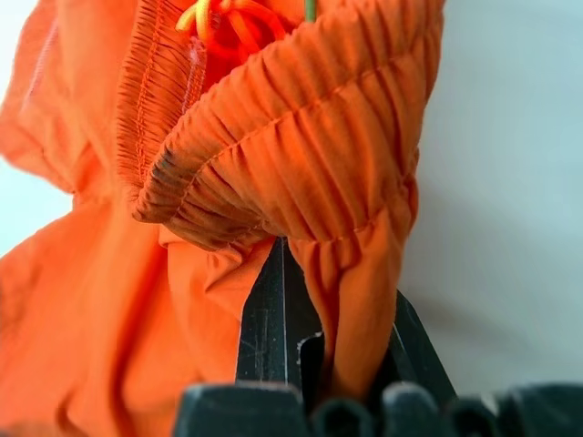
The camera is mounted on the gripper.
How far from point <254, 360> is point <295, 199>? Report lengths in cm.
2.6 centimeters

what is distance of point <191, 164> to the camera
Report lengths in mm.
64 millimeters

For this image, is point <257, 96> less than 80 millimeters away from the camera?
yes

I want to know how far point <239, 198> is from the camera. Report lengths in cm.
6.6 centimeters

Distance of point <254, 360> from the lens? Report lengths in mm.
55 millimeters

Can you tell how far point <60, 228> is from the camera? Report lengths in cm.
19.7 centimeters

